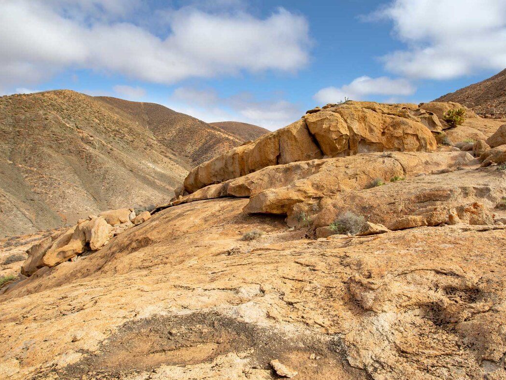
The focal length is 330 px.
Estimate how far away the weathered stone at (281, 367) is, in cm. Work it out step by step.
Edge pixels: (269, 362), (293, 377)
Real size ≈ 20.9 cm
Apparent size = √((293 - 269)² + (377 - 362)²) = 28 px
Distance from the camera = focal length · real size / apparent size = 330 · 20.9 / 28 = 246.3 cm
